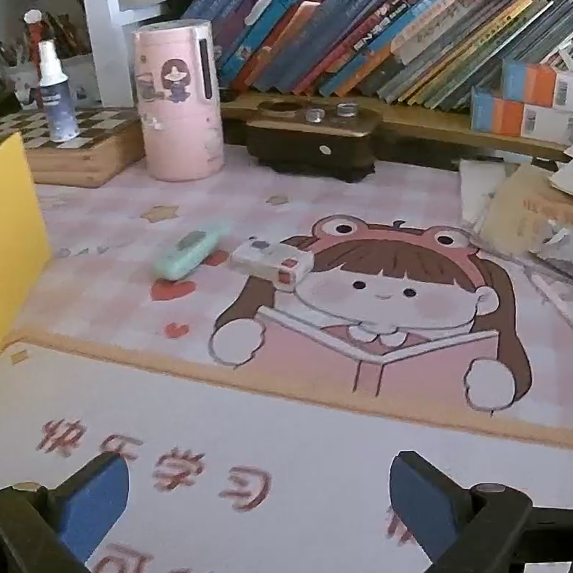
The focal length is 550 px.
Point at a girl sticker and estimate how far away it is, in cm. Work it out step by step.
Location: (394, 311)
Endpoints: (243, 288), (515, 325)
Apparent size = sqrt((515 - 243)^2 + (325 - 288)^2) = 275 px
Real size ≈ 19.7 cm
Depth = focal length * real size / apparent size = 550 * 19.7 / 275 = 39.4 cm
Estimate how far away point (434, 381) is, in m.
0.314
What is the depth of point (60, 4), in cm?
88.9
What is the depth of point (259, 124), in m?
0.537
